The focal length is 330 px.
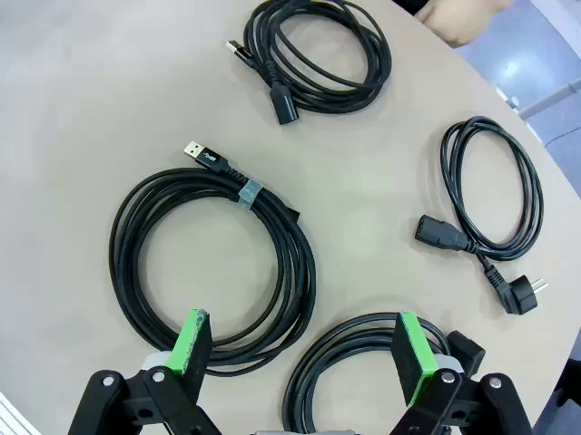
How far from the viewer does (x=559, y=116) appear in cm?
148.5

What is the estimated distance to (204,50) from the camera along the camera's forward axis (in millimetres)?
268

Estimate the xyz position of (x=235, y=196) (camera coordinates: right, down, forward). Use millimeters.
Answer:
(-42, -21, 240)

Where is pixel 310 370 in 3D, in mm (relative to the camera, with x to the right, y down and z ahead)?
(14, 111, 233)

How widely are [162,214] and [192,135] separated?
2.77 inches

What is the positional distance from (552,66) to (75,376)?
9.314ft

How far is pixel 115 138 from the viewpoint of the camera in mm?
243

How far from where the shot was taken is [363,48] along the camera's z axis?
29.3 cm

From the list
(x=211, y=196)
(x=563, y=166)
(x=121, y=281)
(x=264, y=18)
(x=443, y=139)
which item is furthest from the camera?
(x=563, y=166)

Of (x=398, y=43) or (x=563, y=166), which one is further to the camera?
(x=563, y=166)

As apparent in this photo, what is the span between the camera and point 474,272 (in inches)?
11.18

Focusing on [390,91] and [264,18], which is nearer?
[264,18]

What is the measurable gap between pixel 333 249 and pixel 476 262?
149 millimetres

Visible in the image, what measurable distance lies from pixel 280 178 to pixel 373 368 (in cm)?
17.8

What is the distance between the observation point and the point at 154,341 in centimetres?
21.3

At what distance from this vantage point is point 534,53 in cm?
160.2

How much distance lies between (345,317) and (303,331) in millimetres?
44

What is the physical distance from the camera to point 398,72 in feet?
0.988

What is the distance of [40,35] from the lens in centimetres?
23.9

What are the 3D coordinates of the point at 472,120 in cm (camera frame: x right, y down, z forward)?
(18.6, -10.8, 29.3)

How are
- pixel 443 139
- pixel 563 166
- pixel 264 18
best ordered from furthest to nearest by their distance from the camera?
pixel 563 166 → pixel 443 139 → pixel 264 18

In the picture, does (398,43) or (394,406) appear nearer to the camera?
(394,406)

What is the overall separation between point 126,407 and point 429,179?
0.956 feet
